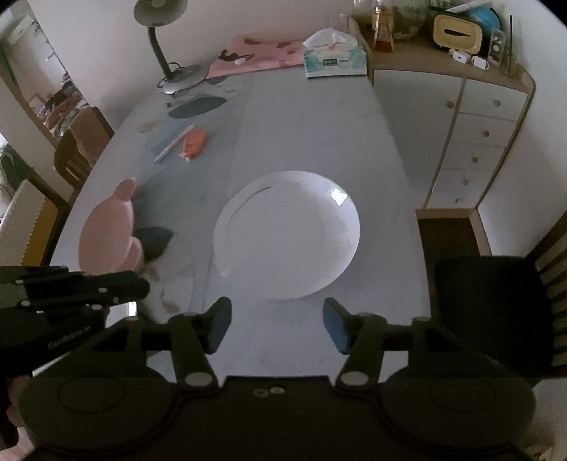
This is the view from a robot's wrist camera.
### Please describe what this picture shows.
A black two-jawed gripper is positioned over a pale table that holds a white plate, pink items, a tissue box and a lamp, with a white cabinet and chairs nearby.

### Between the drawer cabinet near (471, 139) and the dark chair near (496, 312), which is nearer the lens?
Measured from the camera, the closer of the dark chair near (496, 312) and the drawer cabinet near (471, 139) is the dark chair.

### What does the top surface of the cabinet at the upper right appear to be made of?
Wood or a wood-like material.

